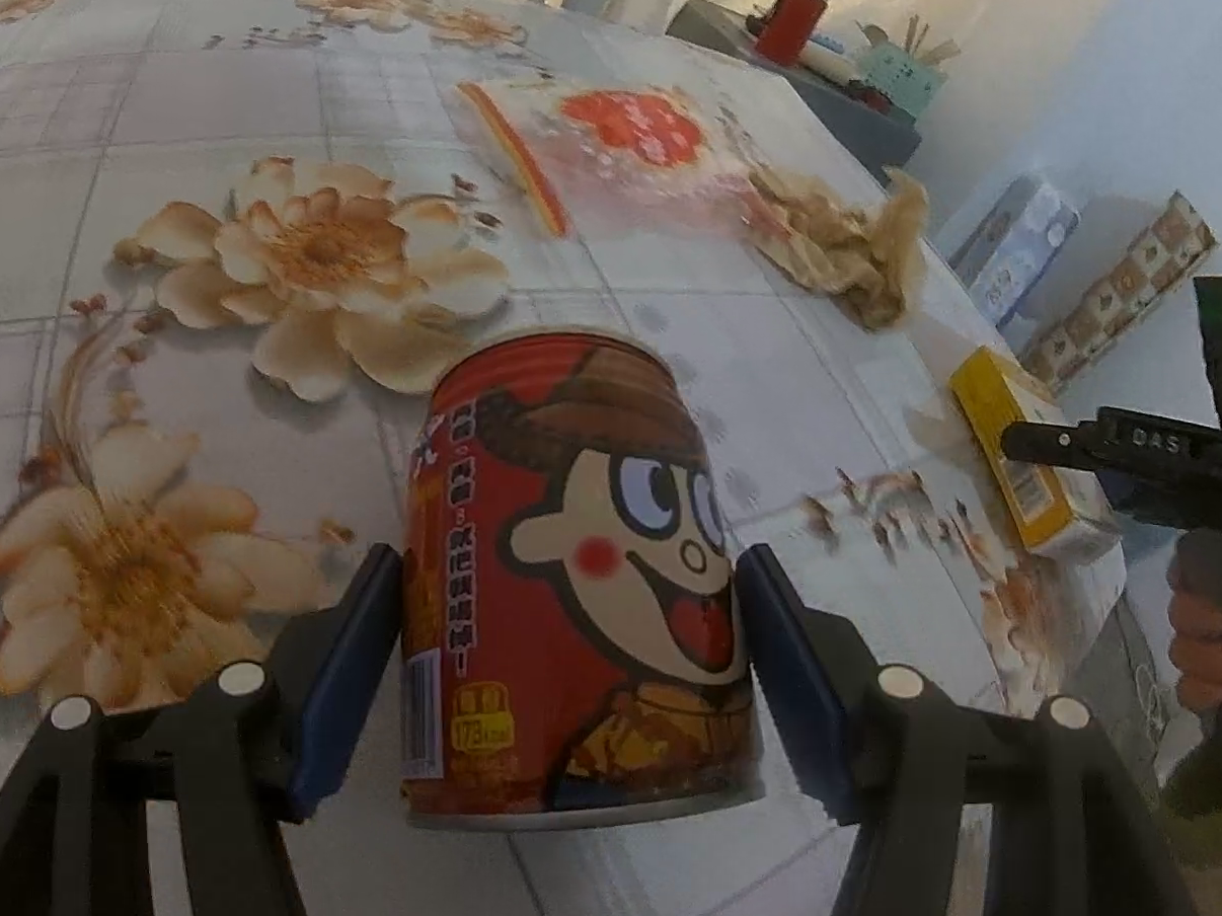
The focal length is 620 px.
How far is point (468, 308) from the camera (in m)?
0.204
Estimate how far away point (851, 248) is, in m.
0.292
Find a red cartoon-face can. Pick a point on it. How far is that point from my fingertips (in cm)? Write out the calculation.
Where the fingertips would meet: at (558, 568), depth: about 13.1 cm
Red cartoon-face can: at (575, 660), depth: about 8.2 cm
Forward = object depth - fingertip depth = 8.2 - 13.1 = -4.9 cm
Right of the fingertips: about 0.2 cm
Down from the fingertips: about 0.1 cm
Distance = sqrt(forward^2 + right^2 + down^2) = sqrt((-4.9)^2 + 0.2^2 + 0.1^2) = 4.9 cm
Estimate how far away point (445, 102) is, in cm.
28.4
